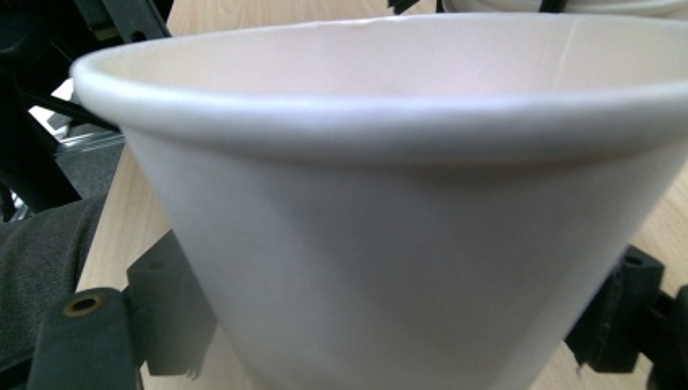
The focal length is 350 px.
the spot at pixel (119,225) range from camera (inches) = 7.7
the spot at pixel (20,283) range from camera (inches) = 9.9
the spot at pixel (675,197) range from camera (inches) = 6.6
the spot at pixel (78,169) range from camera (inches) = 47.5
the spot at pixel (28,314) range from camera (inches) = 9.4
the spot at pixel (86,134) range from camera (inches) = 52.1
